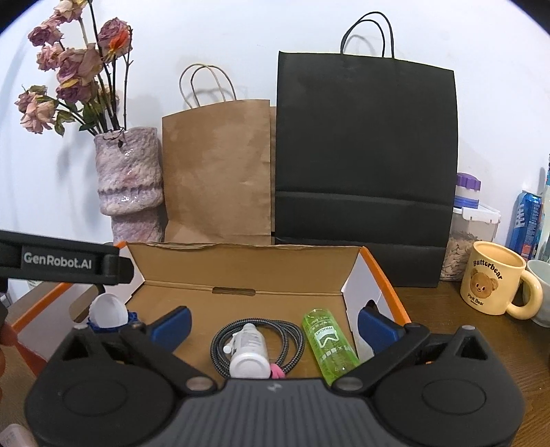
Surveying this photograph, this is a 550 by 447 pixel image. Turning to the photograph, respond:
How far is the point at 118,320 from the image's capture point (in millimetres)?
204

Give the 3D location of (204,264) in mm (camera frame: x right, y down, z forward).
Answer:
(-96, 21, 330)

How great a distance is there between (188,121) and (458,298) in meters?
0.516

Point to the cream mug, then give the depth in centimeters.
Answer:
(493, 279), 24.4 centimeters

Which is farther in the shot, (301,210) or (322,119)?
(301,210)

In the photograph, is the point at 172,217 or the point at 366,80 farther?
the point at 172,217

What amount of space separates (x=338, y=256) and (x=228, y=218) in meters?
0.186

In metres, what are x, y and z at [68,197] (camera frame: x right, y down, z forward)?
(-0.596, -0.148, 0.544)

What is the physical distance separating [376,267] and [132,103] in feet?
1.830

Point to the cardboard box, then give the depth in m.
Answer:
(241,268), 0.327 m

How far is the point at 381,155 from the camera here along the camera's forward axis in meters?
0.295

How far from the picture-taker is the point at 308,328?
0.775 ft

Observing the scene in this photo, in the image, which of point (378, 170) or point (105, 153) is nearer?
point (378, 170)

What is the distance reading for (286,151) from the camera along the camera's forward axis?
0.316 metres

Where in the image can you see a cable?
(292, 335)

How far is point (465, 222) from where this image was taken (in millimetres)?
302

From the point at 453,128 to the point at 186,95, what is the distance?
45.6 centimetres

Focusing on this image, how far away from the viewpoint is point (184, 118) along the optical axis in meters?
0.381

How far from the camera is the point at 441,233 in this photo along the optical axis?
309mm

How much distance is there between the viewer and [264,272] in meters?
0.326
